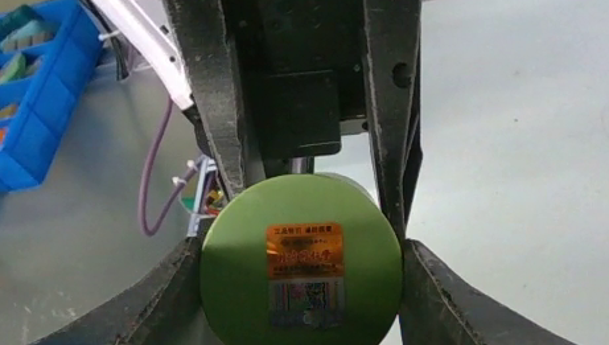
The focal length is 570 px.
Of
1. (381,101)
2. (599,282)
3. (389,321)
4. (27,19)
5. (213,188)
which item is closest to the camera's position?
(389,321)

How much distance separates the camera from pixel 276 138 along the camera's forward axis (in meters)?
0.260

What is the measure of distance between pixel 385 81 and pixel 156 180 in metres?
0.545

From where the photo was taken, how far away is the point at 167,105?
2.614ft

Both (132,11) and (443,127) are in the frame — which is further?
(443,127)

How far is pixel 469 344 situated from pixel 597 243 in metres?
0.472

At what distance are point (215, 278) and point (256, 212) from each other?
0.058 feet

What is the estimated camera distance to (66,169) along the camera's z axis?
0.782m

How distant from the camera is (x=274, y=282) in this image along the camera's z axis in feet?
0.423

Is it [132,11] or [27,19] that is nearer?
[132,11]

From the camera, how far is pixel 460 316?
90 millimetres

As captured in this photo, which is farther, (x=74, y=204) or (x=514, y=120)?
(x=74, y=204)

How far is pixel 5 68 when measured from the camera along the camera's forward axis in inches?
34.92

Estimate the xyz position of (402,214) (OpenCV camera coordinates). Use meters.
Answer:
(0.037, 0.016, 0.217)

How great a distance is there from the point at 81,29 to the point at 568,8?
0.703 meters

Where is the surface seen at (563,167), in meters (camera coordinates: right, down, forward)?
(0.251, -0.005, 0.547)

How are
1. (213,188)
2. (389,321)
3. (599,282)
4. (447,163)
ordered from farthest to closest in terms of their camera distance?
1. (213,188)
2. (447,163)
3. (599,282)
4. (389,321)

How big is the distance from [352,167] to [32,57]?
1.885 feet

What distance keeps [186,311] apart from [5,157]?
72.1 cm

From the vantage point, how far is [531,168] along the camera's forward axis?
1.826ft

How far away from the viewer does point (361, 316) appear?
0.422 feet

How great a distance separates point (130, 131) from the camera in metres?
0.792

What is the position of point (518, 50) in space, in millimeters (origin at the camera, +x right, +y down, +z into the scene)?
(250, -141, 662)
